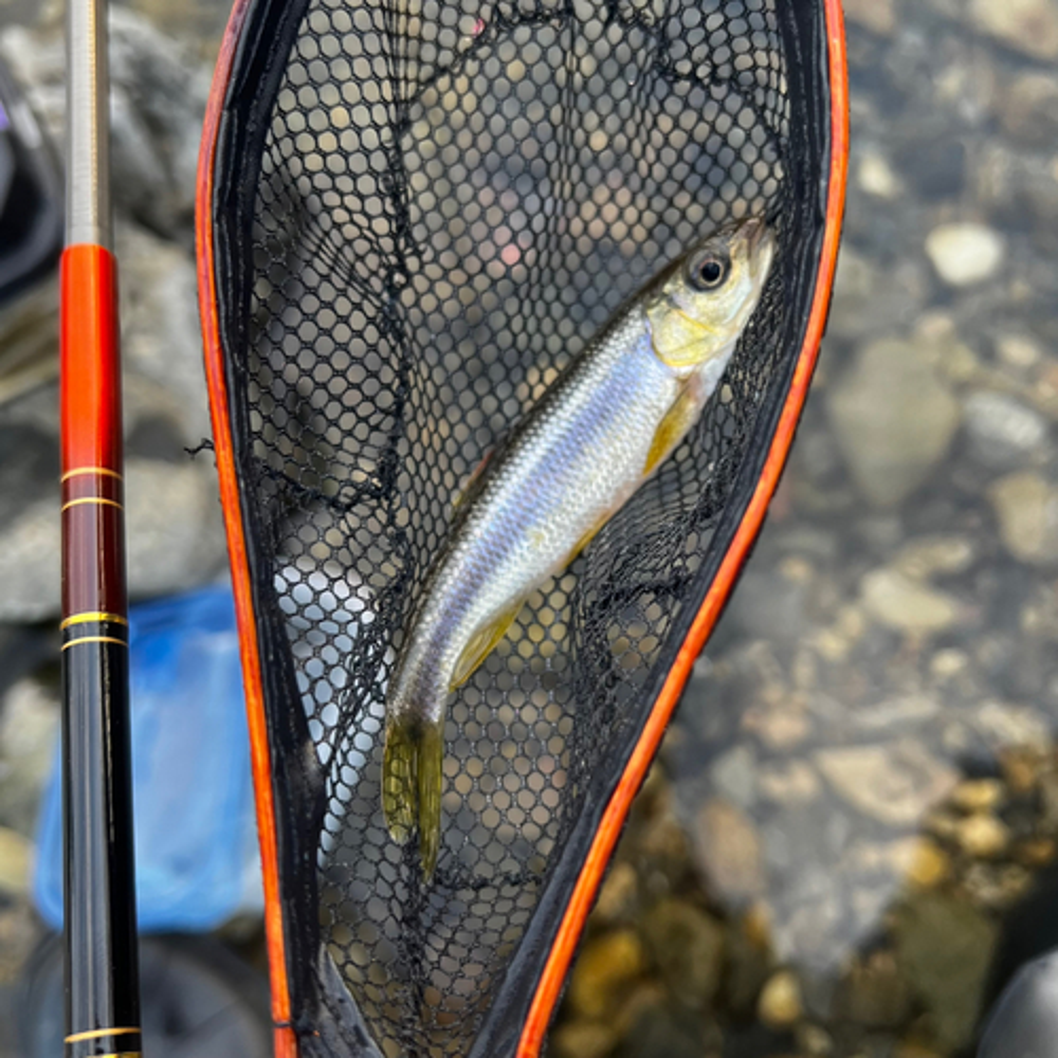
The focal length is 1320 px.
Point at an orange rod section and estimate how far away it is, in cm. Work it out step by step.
Position in the image: (89, 434)
Endpoints: (89, 244), (94, 612)
Apparent size = sqrt((94 - 89)**2 + (612 - 244)**2) = 368 px
Actual size ~ 8.7 cm
Depth = focal length * actual size / apparent size = 1320 * 8.7 / 368 = 31.2 cm
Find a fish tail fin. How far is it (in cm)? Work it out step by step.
Position in the image: (415, 783)
Endpoints: (411, 718), (424, 879)
Apparent size = sqrt((424 - 411)**2 + (879 - 718)**2) = 162 px
Actual size ~ 4.0 cm
Depth = focal length * actual size / apparent size = 1320 * 4.0 / 162 = 32.6 cm
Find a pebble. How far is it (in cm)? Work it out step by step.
Position in the image: (891, 420)
Endpoints: (891, 506), (894, 339)
Apparent size = sqrt((894 - 891)**2 + (506 - 339)**2) = 167 px
Actual size ~ 6.0 cm
Depth = focal length * actual size / apparent size = 1320 * 6.0 / 167 = 47.4 cm
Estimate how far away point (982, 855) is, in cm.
43.3
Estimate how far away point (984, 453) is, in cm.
47.7
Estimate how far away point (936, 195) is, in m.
0.50
